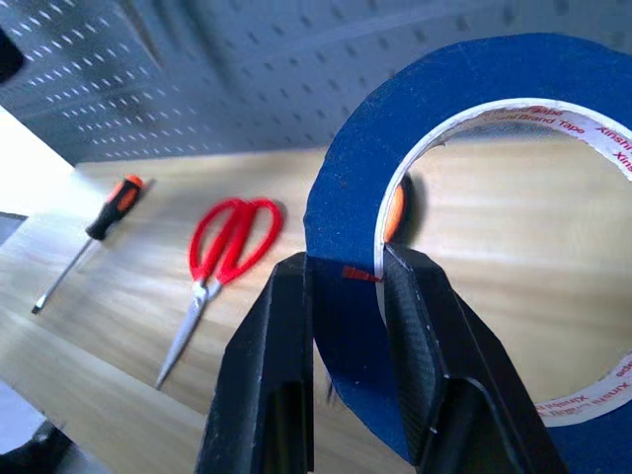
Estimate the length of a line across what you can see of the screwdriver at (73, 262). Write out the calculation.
Real size ≈ 19.1 cm
Opposite edges: (36, 313), (138, 176)
Size in pixels = √((138 - 36)² + (313 - 176)²) = 171 px
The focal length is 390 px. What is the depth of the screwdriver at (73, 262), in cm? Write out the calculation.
Distance = focal length × real size / size in pixels = 390 × 19.1 / 171 = 43.6 cm
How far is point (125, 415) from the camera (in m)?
0.28
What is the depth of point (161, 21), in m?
0.32
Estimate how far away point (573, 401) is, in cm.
9.9
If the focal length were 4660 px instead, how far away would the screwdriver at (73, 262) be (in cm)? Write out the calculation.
Distance = focal length × real size / size in pixels = 4660 × 19.1 / 171 = 520.5 cm
